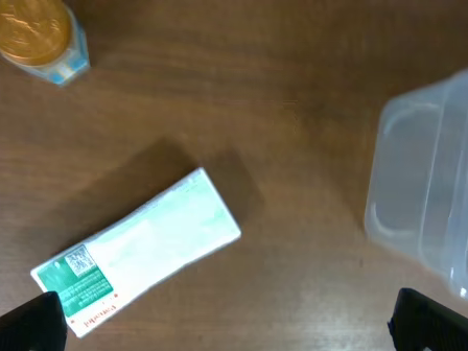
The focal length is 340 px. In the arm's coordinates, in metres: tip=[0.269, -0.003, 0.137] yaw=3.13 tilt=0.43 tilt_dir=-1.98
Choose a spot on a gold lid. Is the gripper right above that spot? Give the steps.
Gold lid: pixel (25, 24)
Where the gripper would land: (196, 231)
Offset right in the picture ≈ -0.086 m
Offset up in the picture ≈ 0.109 m
Picture right, in the arm's axes = (cos(yaw), sin(yaw)) = (cos(3.13), sin(3.13)) = (-1.000, 0.012)
Picture up, in the arm's axes = (-sin(yaw), cos(yaw)) = (-0.012, -1.000)
Move = offset right × picture right + offset up × picture up = -0.086 × (-1.000, 0.012) + 0.109 × (-0.012, -1.000) = (0.085, -0.110) m
Target = tip + move = (0.269, -0.003) + (0.085, -0.110) = (0.354, -0.113) m
Distance to move = √(0.085² + (-0.110)²) = 0.139 m
Lined up (within 0.02 m)? 0.139 ≥ 0.02, so no
